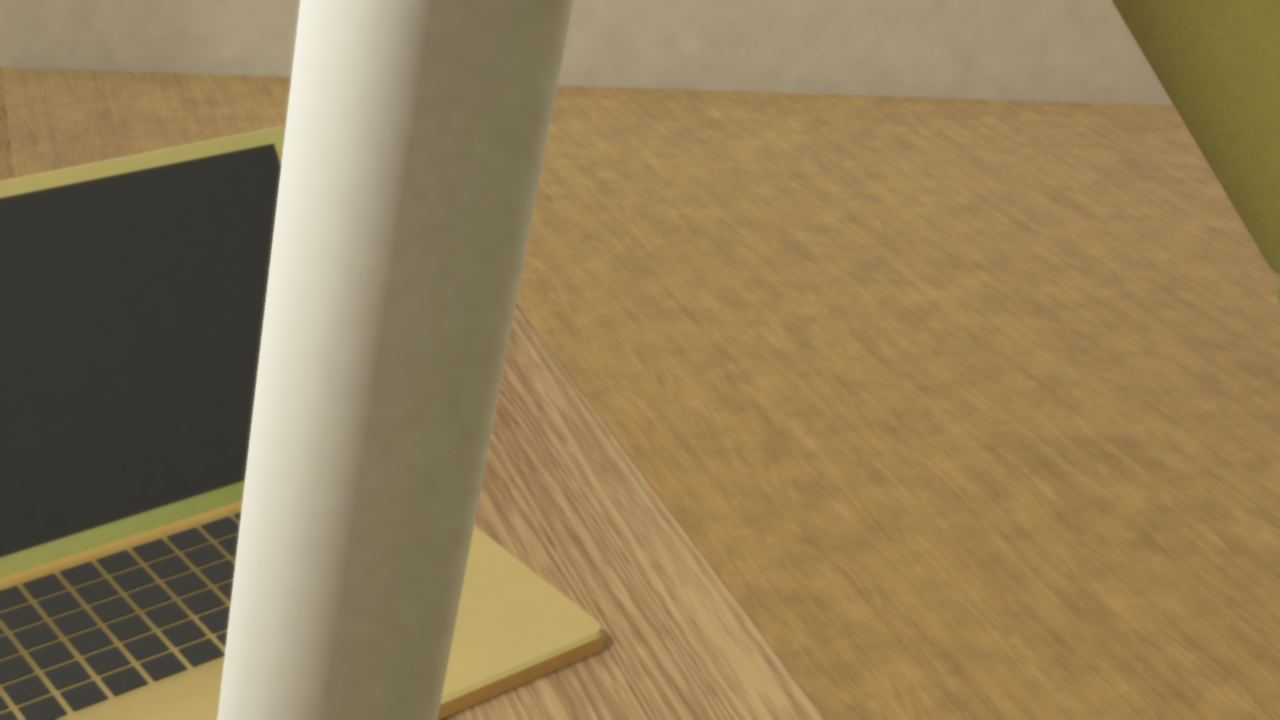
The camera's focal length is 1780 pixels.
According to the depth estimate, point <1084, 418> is 2.63 m from the camera.
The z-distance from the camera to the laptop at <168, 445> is 0.94 m.
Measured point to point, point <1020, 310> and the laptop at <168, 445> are 2.22 m apart.
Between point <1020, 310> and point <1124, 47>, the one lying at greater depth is point <1124, 47>.
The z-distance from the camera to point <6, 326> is 0.91 m.
